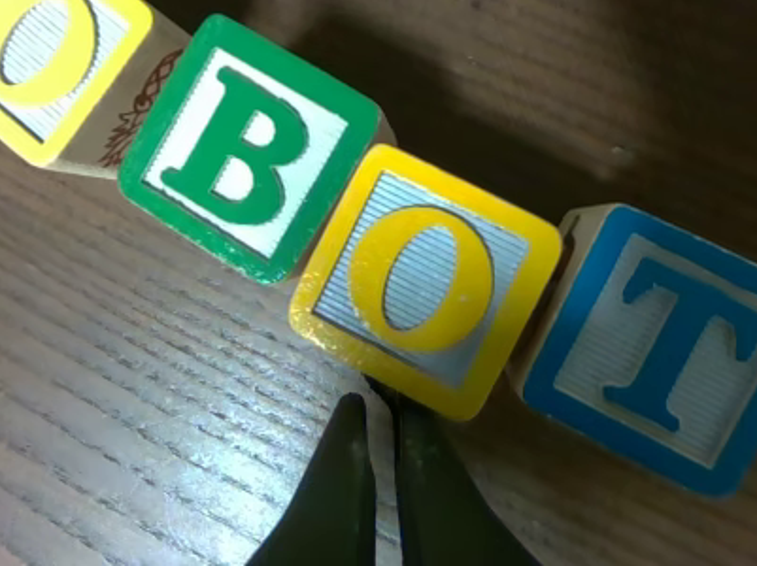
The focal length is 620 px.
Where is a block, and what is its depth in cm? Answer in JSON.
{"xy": [431, 266], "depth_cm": 8.4}
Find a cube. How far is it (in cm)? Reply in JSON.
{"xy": [257, 133], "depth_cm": 8.7}
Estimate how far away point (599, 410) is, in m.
0.081
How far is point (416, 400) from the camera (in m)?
0.084
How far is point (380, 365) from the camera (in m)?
0.085
